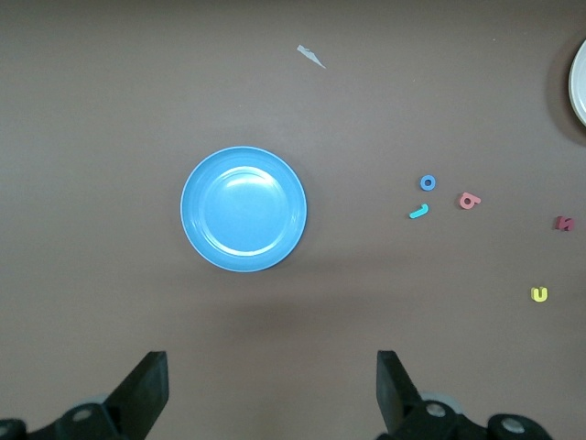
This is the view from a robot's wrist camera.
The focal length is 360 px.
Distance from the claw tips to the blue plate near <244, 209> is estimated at 42.8 centimeters.
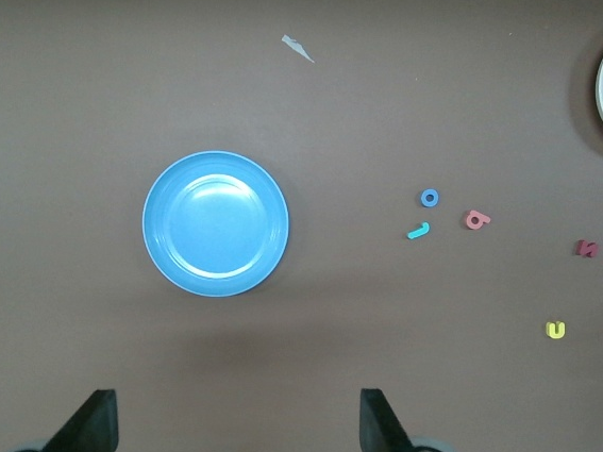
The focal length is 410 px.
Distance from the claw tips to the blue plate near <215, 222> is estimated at 42.6 centimeters.
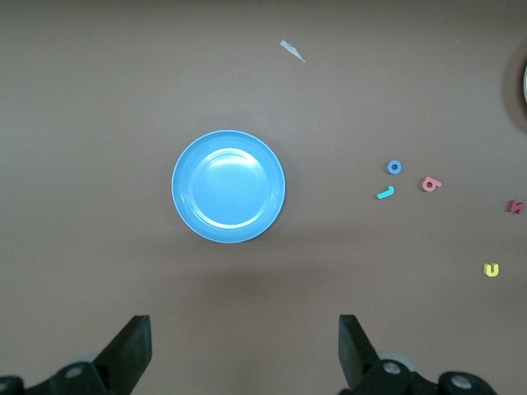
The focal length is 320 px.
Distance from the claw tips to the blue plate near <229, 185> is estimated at 42.5 centimeters.
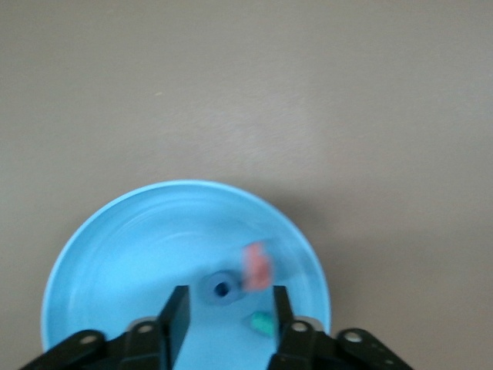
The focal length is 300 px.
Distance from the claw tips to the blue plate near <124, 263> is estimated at 10.0 centimeters.
